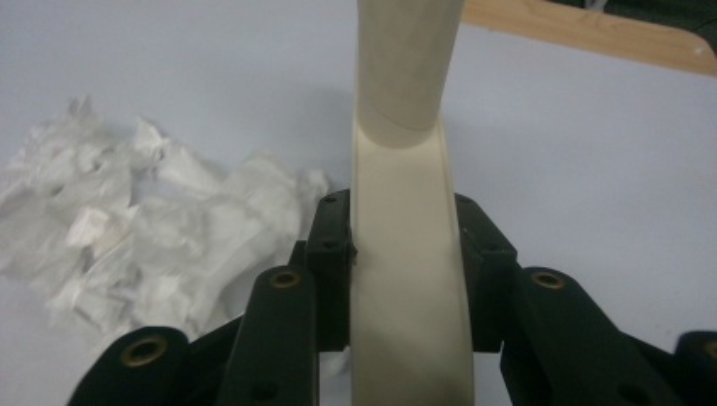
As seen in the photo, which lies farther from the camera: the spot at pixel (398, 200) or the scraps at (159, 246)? The scraps at (159, 246).
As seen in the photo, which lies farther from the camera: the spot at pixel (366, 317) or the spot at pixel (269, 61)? The spot at pixel (269, 61).
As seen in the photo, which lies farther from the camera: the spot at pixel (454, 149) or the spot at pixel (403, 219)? The spot at pixel (454, 149).
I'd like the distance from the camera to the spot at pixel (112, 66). 0.239 m.
